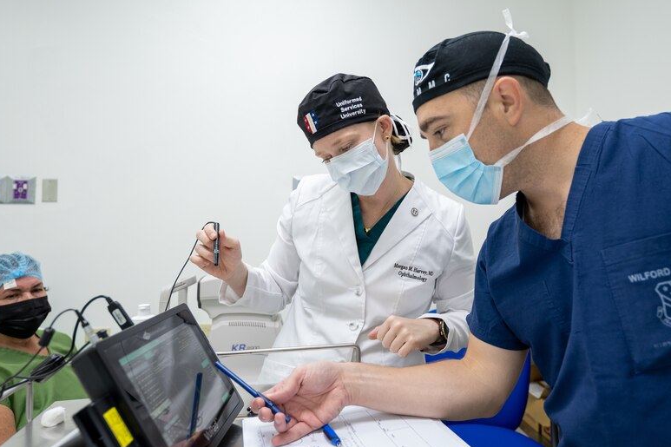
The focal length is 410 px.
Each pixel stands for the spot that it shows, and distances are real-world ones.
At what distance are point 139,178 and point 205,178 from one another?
1.14 ft

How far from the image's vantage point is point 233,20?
2.33 metres

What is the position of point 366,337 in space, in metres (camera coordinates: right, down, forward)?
(0.10, 0.35, 1.26)

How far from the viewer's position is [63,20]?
2213 mm

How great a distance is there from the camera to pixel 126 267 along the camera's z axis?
88.3 inches

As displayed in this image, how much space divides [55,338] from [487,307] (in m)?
1.89

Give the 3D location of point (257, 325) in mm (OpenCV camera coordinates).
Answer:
(-346, 451, 1819)

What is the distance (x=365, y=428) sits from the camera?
0.75 m

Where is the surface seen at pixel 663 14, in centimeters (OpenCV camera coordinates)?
(154, -98, 198)

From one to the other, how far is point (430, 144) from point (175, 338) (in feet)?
2.11

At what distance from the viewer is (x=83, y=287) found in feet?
7.24

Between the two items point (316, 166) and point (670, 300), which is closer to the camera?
point (670, 300)

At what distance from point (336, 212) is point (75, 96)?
1.73 metres

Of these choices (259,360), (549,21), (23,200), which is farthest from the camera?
(549,21)

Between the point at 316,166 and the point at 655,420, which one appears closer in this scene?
the point at 655,420

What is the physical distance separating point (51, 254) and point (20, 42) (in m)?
1.12

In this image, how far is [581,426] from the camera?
2.25 ft

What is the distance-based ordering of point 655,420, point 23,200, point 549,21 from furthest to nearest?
point 549,21
point 23,200
point 655,420

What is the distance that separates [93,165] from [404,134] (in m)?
1.75

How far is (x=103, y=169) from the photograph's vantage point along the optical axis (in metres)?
2.24

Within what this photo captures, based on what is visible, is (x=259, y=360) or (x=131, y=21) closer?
(x=259, y=360)

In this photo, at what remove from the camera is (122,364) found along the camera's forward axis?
1.72 feet

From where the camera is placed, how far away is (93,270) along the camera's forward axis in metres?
2.21
